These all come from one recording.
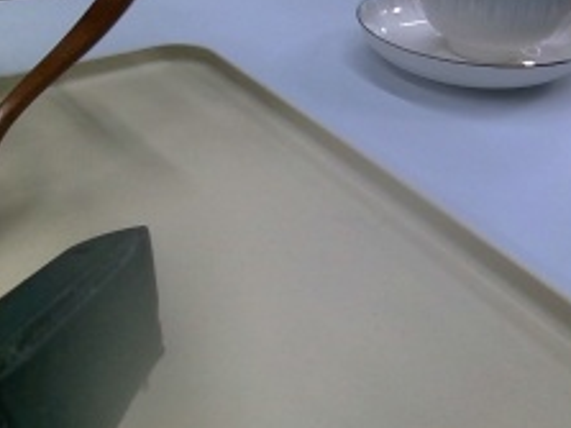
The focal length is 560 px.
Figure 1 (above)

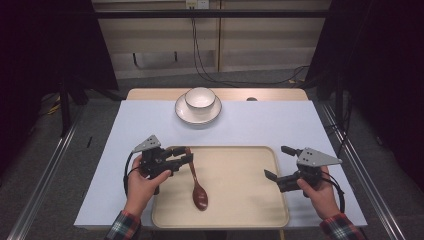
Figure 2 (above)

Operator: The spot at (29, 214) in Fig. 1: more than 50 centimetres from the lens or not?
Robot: nope
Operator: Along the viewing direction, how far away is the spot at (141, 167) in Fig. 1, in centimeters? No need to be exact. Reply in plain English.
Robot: I'd say 31 centimetres.
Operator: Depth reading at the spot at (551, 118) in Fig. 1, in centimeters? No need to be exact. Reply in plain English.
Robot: Estimated at 34 centimetres.
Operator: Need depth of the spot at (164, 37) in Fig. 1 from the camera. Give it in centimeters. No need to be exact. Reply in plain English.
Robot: 46 centimetres or so.
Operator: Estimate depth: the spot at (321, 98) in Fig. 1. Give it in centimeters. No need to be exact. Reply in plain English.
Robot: Roughly 37 centimetres from the viewpoint.
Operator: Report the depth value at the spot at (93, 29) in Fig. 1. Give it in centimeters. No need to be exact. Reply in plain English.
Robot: It's roughly 25 centimetres from the lens.
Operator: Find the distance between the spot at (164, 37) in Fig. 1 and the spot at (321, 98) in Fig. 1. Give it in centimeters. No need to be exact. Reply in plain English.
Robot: About 16 centimetres apart.
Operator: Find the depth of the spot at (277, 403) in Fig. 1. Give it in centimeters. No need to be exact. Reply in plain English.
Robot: Roughly 19 centimetres.
